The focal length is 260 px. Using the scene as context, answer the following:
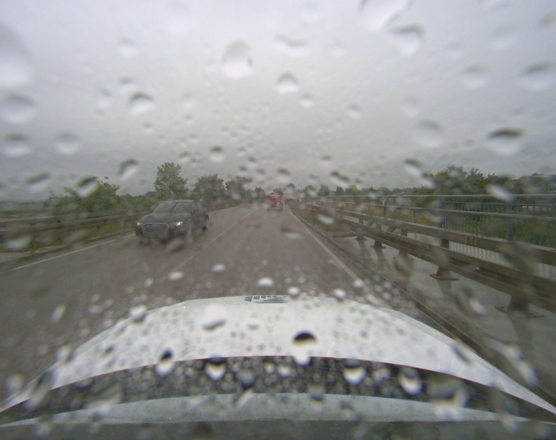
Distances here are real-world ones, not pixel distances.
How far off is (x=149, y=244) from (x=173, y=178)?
71.6 ft

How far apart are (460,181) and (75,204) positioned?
44.2 metres

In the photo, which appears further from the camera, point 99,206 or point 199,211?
point 99,206

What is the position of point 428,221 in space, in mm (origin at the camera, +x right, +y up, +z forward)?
(6604, -24, 12180)

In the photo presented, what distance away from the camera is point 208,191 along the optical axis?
1620 inches

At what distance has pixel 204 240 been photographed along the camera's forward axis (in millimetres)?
9574

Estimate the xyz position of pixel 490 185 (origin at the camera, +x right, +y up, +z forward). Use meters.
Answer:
(26.48, 4.38, 34.45)

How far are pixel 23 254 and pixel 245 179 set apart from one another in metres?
52.6

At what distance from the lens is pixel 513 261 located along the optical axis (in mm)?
3351

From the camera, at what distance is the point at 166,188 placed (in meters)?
27.0

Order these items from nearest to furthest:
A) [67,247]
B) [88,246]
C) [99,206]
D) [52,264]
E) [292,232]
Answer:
1. [52,264]
2. [67,247]
3. [88,246]
4. [292,232]
5. [99,206]

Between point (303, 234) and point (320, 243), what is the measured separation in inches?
82.8

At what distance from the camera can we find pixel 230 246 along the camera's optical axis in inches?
332

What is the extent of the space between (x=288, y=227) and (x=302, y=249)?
573cm

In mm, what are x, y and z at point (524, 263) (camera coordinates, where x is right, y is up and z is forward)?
(2864, -484, 3324)

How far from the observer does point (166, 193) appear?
27.3m

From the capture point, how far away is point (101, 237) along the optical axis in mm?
9461

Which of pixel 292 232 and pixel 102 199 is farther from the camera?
pixel 102 199

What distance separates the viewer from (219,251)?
7.48 meters

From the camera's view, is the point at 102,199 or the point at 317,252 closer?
the point at 317,252

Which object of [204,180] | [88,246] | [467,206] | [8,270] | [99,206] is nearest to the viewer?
[8,270]

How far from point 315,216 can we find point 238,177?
44.1m

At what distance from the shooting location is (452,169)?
1859 inches
